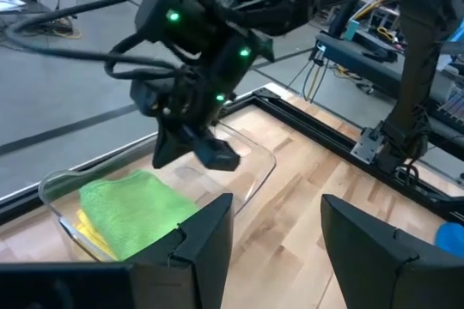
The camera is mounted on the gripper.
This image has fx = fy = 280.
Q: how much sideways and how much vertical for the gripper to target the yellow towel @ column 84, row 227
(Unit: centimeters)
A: left by 20.6, down by 13.1
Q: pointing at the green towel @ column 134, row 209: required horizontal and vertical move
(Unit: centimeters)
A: left by 15.6, down by 12.1
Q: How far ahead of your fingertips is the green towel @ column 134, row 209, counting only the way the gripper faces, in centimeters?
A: 20.2
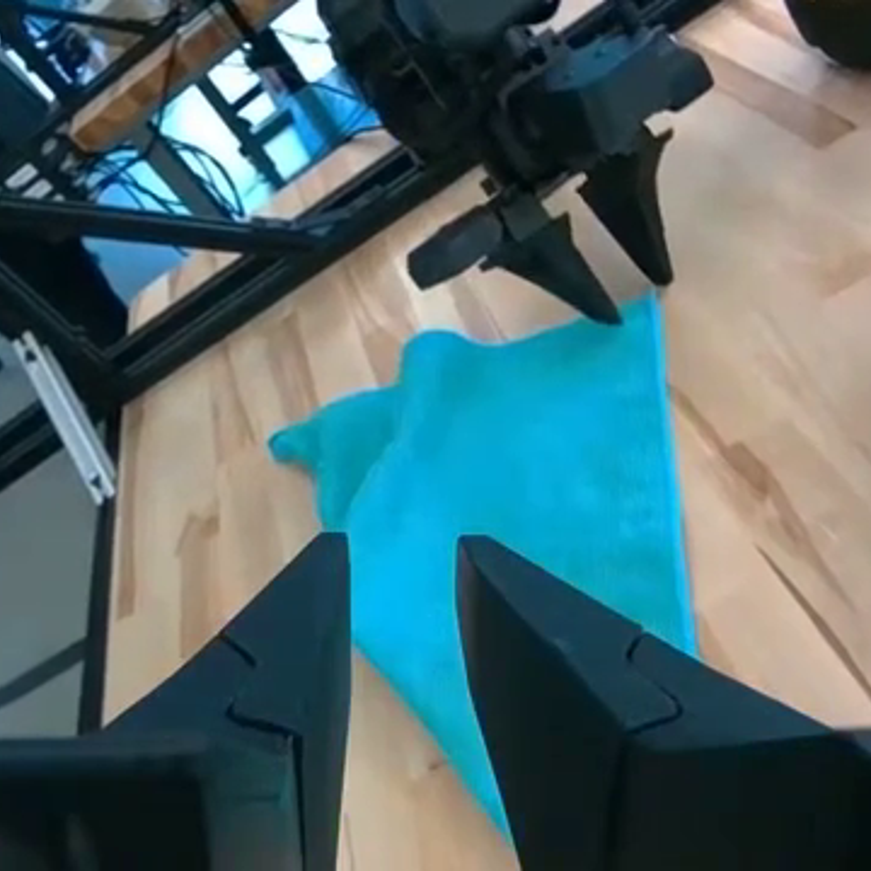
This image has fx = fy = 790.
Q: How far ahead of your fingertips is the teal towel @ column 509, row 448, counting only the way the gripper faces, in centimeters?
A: 29.6
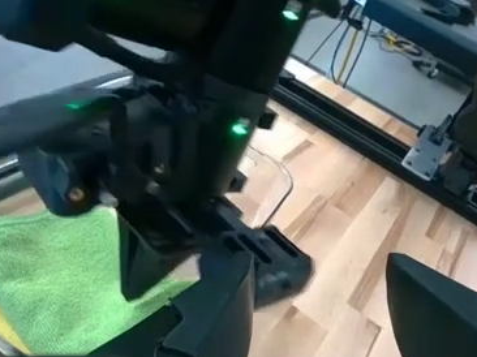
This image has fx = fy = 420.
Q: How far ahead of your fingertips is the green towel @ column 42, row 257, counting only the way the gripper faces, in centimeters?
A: 17.9
